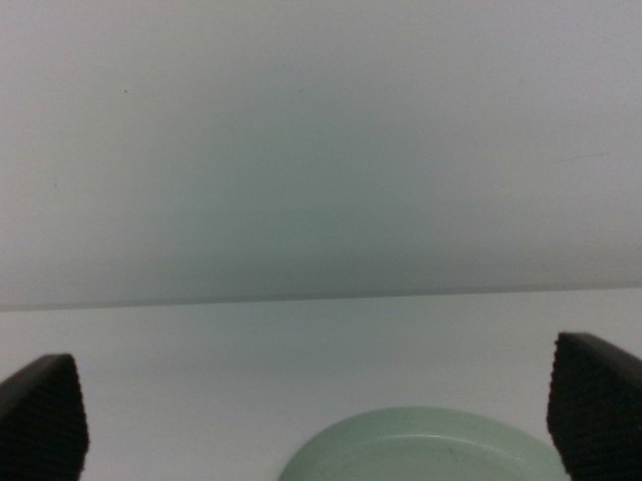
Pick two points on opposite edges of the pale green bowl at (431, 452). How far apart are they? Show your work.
Physical size ~ 15.8 cm
Opposite edges: (304, 443), (545, 443)
Apparent size = 545 - 304 = 241 px
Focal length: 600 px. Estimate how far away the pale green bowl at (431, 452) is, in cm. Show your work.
Depth = focal length * physical size / apparent size = 600 * 15.8 / 241 = 39.3 cm
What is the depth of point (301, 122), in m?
0.616
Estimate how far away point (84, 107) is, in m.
0.603
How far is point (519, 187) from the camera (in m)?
0.652
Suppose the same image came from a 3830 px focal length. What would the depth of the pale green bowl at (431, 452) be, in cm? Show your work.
Depth = focal length * physical size / apparent size = 3830 * 15.8 / 241 = 251.1 cm
